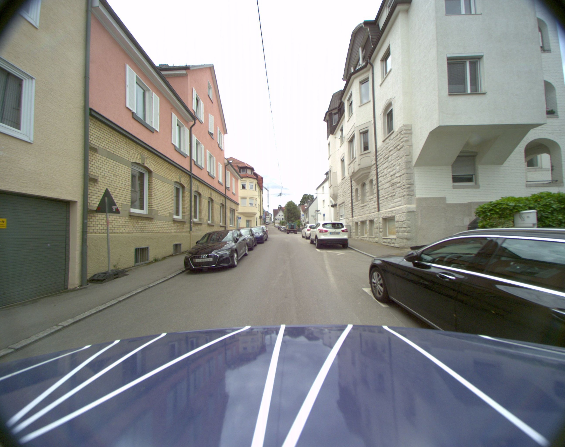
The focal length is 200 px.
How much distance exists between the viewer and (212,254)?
680 cm

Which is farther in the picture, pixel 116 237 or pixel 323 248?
pixel 323 248

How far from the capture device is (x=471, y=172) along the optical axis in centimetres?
928

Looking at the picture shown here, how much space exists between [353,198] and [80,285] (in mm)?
16307

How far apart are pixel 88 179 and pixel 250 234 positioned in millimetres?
7921

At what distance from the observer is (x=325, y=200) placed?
1530 inches

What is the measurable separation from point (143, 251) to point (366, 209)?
13036 millimetres

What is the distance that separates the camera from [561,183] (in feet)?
30.1

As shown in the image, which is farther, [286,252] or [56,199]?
[286,252]

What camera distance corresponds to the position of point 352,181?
16475mm

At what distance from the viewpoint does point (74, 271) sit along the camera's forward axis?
5433 millimetres

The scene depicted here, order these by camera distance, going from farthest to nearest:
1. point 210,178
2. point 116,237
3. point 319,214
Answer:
point 319,214
point 210,178
point 116,237

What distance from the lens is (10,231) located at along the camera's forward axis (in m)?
4.31

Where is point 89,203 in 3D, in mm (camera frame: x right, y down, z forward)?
(-5745, -649, 5866)

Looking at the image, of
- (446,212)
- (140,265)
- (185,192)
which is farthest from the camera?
(185,192)

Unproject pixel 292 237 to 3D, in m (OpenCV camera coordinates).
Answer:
(0.92, 1.30, 21.50)

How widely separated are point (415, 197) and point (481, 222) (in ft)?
12.5

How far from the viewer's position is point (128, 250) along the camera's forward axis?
7.22 m

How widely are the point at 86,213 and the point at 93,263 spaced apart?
1483 mm

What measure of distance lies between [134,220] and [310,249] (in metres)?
8.41

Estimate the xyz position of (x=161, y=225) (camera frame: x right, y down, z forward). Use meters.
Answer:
(-5.70, 0.01, 9.29)

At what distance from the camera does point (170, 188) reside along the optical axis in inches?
394

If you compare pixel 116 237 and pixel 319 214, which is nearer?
pixel 116 237
